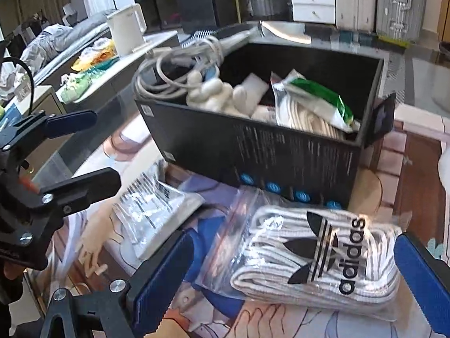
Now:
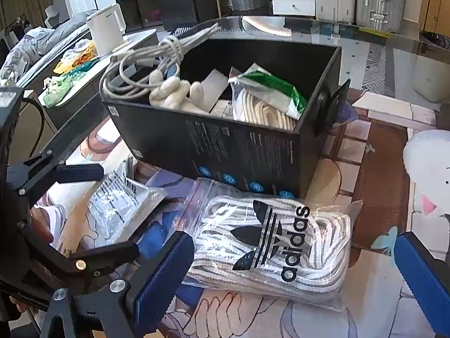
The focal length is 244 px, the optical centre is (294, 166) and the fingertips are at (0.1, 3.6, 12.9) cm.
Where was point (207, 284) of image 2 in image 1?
[255, 297]
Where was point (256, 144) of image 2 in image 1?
[312, 153]
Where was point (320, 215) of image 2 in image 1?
[375, 227]
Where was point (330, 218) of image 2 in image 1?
[384, 230]
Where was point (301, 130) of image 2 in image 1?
[362, 142]
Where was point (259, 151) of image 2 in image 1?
[314, 161]
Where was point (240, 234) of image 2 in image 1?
[294, 246]
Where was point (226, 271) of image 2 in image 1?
[279, 284]
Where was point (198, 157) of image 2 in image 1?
[242, 164]
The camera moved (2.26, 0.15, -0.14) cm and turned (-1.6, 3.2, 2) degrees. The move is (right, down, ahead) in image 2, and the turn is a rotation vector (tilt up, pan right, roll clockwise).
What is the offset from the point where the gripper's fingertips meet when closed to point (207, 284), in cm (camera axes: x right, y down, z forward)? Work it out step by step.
Same point in image 1: (255, 297)
Lens distortion: too large to triangulate
Estimated depth ≈ 13.3 cm
Right of the camera ≈ -5.5 cm
Down from the camera ≈ 7.4 cm
Offset = (right, down, depth) - fingertips = (-5.5, 7.4, 13.3) - (0.1, 3.6, 12.9) = (-5.6, 3.8, 0.4) cm
If I closed now, would that point be between the fingertips? no
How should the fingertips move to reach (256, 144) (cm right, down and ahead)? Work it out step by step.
Same point in image 1: (312, 153)
Lens distortion: small
With the camera's turn undone = (312, 153) rotated by (1.6, -3.2, -2) degrees = (298, 146)
Disparity in x = 298 - 256 = 42 px
Pixels from centre = 298 - 294 = 4 px
Depth = (focal length · move right - pixels from centre · move ahead) / disparity = (244 · 2.26 - 4 · (-0.14)) / 42 = (551.44 - (-0.56)) / 42 = 552 / 42 = 13.1 cm
Right of the camera = (x - centre x) · depth / focal length = (256 - 294) · 13.1 / 244 = -2.0 cm
Down from the camera = (y - centre y) · depth / focal length = (144 - 166) · 13.1 / 244 = -1.2 cm
Offset = (right, down, depth) - fingertips = (-2.0, -1.2, 13.1) - (0.1, 3.6, 12.9) = (-2.1, -4.8, 0.2) cm
If I closed now, would that point be between the fingertips? no
